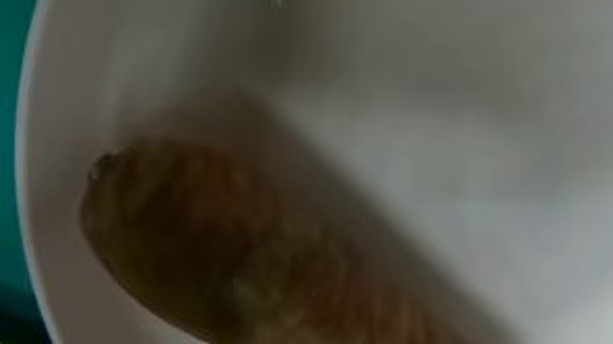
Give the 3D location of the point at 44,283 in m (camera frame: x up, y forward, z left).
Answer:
(-0.018, 0.113, 0.042)

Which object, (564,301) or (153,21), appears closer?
(153,21)

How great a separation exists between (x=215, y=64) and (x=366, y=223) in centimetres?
4.0

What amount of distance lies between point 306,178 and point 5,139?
5.5cm

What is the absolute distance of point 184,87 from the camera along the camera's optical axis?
113mm

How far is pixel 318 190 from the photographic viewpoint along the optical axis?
0.124m

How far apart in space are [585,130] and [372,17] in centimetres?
4.4

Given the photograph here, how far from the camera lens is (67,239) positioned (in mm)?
114

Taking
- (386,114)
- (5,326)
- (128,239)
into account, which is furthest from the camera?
(5,326)

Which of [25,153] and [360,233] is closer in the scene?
[25,153]

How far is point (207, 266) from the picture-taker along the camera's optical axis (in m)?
0.099

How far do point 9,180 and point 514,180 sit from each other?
94 millimetres

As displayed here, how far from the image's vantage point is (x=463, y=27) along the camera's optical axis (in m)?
0.113

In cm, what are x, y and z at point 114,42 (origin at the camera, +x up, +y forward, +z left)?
(2.0, 10.5, 2.9)

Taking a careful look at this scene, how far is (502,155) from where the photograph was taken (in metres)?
0.121

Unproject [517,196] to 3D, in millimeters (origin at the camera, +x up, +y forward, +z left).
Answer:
(-5, 124, -40)

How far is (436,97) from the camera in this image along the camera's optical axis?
0.118 m

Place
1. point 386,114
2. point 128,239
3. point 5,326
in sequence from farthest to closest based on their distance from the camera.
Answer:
point 5,326 → point 386,114 → point 128,239

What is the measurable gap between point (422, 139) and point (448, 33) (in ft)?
0.064

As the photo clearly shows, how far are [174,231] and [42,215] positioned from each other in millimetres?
26

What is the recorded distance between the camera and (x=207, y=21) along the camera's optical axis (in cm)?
10.8

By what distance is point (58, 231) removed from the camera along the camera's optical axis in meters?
0.113

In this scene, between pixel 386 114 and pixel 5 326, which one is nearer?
pixel 386 114
